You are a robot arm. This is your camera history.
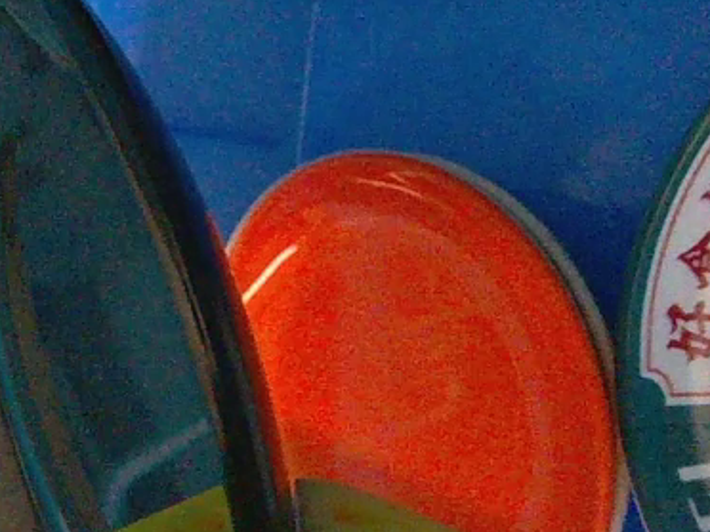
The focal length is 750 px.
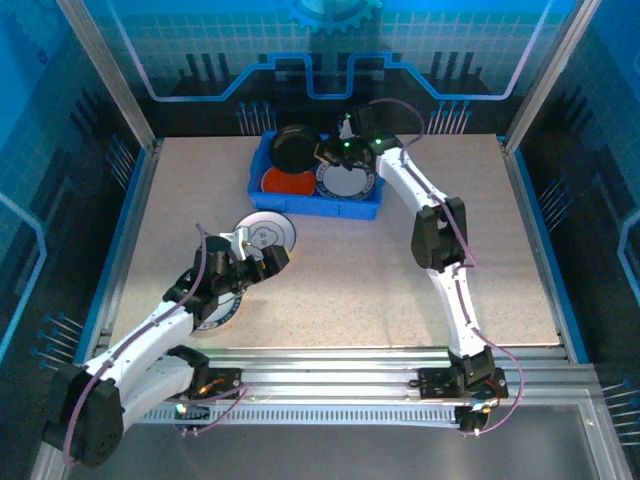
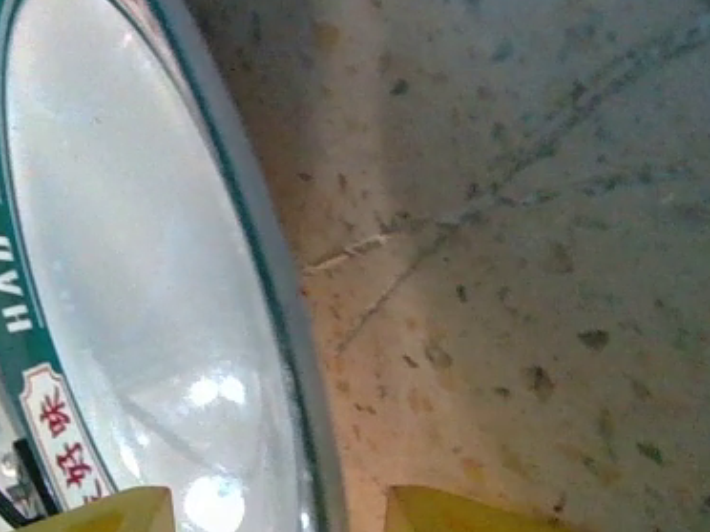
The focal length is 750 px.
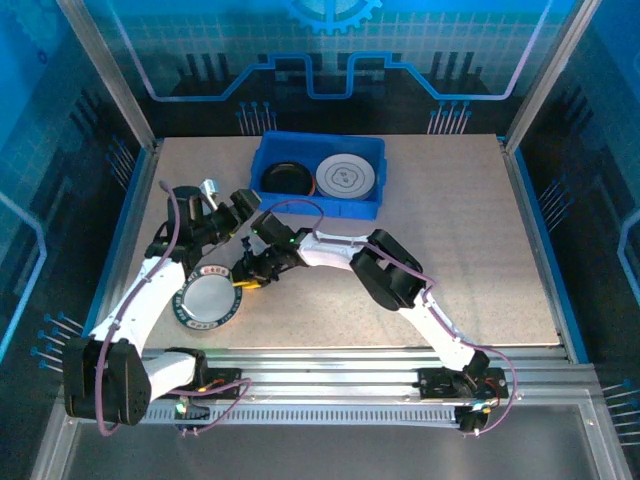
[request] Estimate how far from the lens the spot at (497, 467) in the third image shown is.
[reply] Estimated at 87 millimeters.
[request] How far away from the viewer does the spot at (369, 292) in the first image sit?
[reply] 217 millimeters.
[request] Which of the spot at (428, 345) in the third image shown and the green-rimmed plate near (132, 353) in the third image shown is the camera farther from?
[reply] I'd go with the green-rimmed plate near (132, 353) in the third image shown.
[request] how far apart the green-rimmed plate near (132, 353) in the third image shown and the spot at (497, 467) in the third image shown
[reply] About 100 millimeters, straight-line.
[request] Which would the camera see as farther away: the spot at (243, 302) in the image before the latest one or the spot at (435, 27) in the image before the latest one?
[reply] Probably the spot at (243, 302) in the image before the latest one.
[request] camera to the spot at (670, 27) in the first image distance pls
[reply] Somewhere near 198 millimeters.
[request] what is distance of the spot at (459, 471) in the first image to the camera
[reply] Somewhere near 207 millimeters.
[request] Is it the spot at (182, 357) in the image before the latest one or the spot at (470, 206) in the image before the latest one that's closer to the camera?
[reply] Pretty sure it's the spot at (470, 206) in the image before the latest one.
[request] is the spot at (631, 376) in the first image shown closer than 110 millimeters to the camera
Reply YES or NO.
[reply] NO
